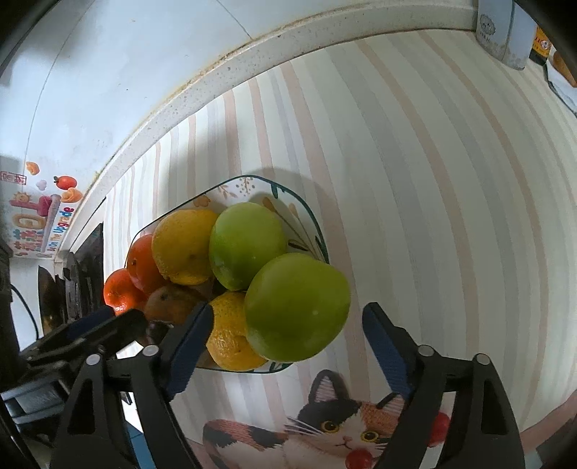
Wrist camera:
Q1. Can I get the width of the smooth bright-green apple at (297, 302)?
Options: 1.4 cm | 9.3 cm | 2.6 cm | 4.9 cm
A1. 4.9 cm

